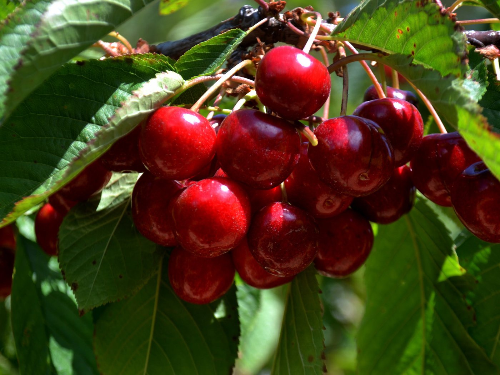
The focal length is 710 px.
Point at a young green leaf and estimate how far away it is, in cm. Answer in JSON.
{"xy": [106, 247], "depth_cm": 23.7}
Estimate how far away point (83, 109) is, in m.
0.21
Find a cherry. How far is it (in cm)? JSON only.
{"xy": [352, 155], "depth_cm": 20.2}
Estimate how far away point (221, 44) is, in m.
0.22
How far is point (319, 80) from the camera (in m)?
0.20
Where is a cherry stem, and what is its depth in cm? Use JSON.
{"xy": [218, 84], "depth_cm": 21.7}
